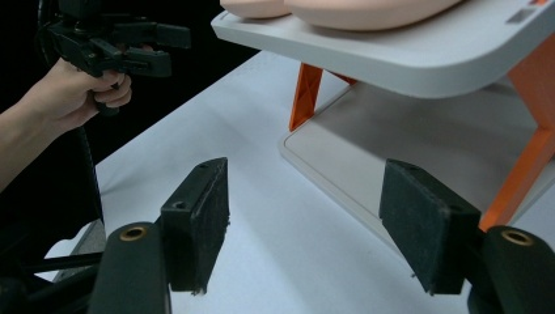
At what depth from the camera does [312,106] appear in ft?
1.212

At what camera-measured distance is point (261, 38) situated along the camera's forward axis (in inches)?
7.13

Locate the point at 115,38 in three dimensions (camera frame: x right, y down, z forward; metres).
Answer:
(-0.190, -0.140, 0.333)

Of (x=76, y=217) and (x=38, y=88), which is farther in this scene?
(x=76, y=217)

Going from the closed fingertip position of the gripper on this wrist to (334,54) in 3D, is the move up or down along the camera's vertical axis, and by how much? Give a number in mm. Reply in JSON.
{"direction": "up", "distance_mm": 53}

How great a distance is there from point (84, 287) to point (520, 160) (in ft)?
0.706

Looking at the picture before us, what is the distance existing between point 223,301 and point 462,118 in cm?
29.2

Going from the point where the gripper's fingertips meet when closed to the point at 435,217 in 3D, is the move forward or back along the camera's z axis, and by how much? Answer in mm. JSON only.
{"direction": "back", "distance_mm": 41}

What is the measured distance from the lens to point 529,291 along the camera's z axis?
50 millimetres

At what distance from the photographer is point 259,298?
247mm

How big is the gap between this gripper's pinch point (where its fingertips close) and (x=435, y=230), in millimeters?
53

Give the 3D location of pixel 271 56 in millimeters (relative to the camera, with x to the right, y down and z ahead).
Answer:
(-11, -206, 585)

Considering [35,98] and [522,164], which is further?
[35,98]

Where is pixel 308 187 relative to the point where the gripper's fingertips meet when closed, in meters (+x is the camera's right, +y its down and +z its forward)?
(0.025, 0.027, 0.198)

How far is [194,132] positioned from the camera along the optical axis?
49.6 cm

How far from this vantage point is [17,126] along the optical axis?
1.028 ft

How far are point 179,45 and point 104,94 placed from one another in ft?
0.366

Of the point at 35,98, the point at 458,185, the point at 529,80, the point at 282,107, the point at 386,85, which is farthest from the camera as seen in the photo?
the point at 282,107

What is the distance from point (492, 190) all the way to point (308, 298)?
17.1cm

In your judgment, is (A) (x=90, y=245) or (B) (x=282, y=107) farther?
(A) (x=90, y=245)

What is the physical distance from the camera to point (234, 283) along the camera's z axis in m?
0.267

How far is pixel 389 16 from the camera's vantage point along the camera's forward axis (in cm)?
11.2

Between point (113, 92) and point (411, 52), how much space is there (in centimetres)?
35.8

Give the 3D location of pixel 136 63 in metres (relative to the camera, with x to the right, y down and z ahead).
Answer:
(-0.144, -0.096, 0.291)

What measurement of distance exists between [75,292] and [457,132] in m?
0.309

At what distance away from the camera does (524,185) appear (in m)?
0.176

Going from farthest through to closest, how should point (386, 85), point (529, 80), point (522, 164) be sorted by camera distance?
point (522, 164)
point (529, 80)
point (386, 85)
